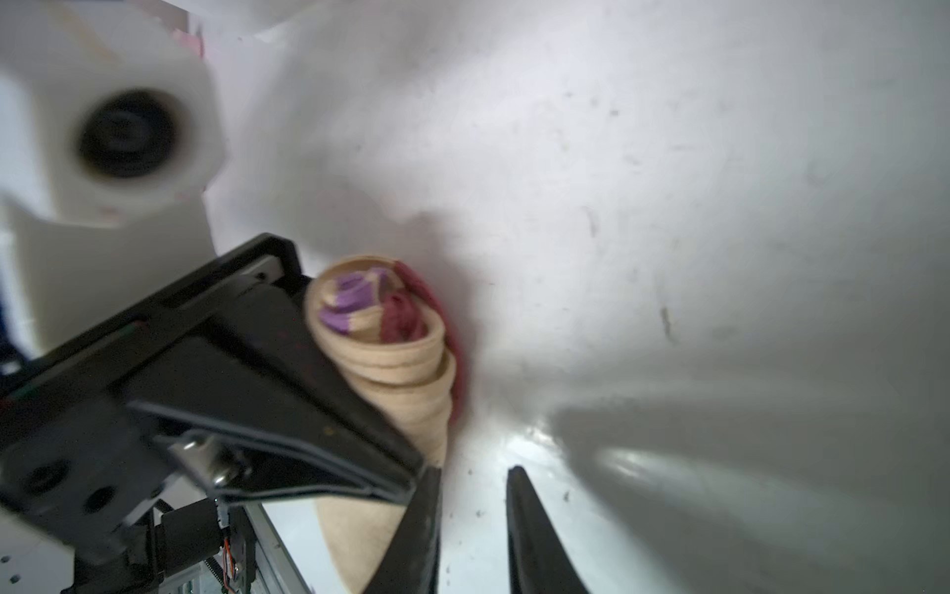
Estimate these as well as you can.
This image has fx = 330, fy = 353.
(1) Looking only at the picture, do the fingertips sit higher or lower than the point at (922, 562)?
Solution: higher
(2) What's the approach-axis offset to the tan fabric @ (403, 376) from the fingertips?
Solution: 21 mm
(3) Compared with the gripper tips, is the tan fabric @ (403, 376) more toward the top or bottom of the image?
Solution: top
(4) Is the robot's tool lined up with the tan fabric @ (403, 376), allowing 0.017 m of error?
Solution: no
